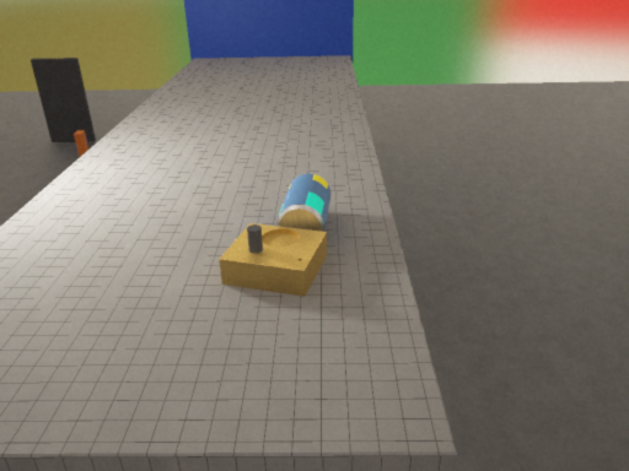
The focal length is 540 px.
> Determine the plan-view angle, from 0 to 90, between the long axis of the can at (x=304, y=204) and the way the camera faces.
7 degrees
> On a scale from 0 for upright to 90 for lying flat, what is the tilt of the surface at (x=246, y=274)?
0 degrees
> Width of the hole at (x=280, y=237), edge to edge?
5.0 cm
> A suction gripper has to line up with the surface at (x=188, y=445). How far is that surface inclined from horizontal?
0 degrees
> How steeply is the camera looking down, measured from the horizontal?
28 degrees
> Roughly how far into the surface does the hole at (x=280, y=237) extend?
0.6 cm
